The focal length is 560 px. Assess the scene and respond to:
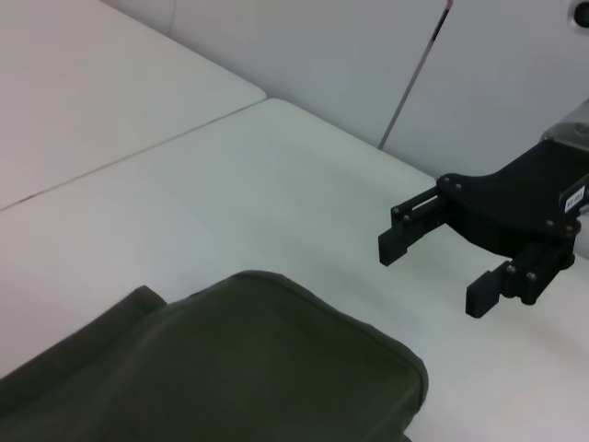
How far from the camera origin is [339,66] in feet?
2.646

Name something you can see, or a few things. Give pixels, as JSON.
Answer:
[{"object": "shirt", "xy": [240, 369]}]

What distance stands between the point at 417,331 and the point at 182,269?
21.2cm

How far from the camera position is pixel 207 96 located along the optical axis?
2.501 ft

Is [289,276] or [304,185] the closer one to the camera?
[289,276]

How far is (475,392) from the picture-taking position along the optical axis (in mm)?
456

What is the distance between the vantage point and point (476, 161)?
2.495ft

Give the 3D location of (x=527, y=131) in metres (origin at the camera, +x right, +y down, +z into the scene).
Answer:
(0.302, -0.118, 0.713)

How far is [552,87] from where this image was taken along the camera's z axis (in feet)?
2.226

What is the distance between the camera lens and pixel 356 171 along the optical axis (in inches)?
28.60

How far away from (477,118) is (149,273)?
1.627 ft

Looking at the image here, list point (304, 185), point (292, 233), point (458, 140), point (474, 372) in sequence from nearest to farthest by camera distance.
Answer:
point (474, 372) → point (292, 233) → point (304, 185) → point (458, 140)

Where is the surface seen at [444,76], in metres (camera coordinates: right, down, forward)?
(0.205, -0.194, 0.740)

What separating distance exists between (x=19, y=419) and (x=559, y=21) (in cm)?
66.0

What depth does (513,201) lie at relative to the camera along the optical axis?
0.354 meters

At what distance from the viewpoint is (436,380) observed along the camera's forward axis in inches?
17.81

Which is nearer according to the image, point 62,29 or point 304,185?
point 304,185

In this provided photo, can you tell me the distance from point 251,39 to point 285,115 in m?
0.143
